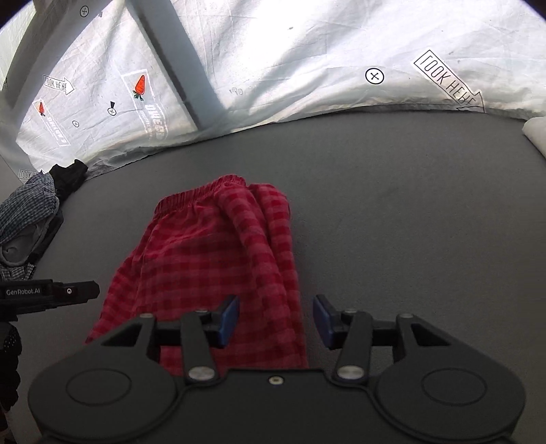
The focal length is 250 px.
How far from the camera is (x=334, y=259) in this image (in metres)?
0.205

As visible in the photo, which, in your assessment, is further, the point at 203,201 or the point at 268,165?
the point at 268,165

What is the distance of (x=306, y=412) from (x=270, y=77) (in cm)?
41.9

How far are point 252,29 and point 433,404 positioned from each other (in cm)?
42.3

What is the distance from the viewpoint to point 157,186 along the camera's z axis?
39.7 centimetres

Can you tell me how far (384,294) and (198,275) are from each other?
0.448 ft

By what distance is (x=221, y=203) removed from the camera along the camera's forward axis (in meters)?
0.199

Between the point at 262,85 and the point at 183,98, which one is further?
the point at 183,98

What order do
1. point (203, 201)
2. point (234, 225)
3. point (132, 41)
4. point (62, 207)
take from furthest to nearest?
point (62, 207)
point (132, 41)
point (203, 201)
point (234, 225)

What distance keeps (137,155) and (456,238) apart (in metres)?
0.648

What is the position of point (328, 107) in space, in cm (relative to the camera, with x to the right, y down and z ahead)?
(7.9, -20.3, 35.8)

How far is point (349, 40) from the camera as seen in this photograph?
270 mm

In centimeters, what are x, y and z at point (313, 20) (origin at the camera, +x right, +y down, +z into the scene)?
(4.8, -30.1, 25.4)

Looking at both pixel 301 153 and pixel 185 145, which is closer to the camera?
pixel 301 153

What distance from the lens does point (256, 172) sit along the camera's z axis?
1.050 feet

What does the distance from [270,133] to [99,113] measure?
1.589 ft

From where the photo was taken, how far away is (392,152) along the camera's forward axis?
26.7cm

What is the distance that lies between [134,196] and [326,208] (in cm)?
35.6

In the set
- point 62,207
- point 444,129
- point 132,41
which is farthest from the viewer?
point 62,207

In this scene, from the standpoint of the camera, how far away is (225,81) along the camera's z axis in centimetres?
36.4

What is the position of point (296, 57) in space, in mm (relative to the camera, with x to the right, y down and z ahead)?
(27, -269, 311)

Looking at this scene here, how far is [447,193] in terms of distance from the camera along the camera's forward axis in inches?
8.15

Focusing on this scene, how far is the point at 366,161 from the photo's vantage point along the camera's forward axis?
0.270 meters
